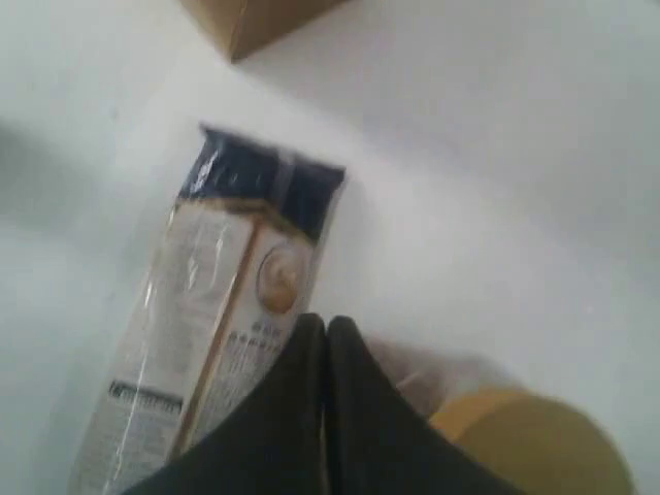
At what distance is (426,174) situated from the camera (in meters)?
0.374

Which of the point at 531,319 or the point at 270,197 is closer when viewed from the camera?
the point at 270,197

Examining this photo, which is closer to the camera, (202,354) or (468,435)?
(468,435)

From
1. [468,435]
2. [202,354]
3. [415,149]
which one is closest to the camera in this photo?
[468,435]

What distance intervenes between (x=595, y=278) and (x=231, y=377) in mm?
297

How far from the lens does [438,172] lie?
0.378 metres

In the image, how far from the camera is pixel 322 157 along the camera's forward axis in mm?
351

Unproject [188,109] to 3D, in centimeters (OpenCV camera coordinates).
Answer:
(-9.1, -7.5, 33.0)

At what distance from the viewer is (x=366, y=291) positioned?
343mm

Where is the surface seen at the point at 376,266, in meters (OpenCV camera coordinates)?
(0.033, 0.028, 0.348)

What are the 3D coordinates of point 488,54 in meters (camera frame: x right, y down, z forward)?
(0.129, -0.139, 0.415)

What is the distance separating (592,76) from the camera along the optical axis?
0.443 metres

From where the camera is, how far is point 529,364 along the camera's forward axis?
374mm

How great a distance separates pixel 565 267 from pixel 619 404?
4.33 inches

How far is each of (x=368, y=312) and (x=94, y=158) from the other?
0.197m

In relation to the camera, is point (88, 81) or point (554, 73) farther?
point (554, 73)

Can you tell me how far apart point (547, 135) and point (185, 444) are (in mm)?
348

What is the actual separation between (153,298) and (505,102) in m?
0.305

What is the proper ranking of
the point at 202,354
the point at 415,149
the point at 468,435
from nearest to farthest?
the point at 468,435 → the point at 202,354 → the point at 415,149

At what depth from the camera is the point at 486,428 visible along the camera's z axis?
178 mm

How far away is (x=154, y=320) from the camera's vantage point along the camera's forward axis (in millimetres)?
274

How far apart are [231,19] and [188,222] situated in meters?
0.131

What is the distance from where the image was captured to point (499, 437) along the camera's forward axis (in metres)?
0.178
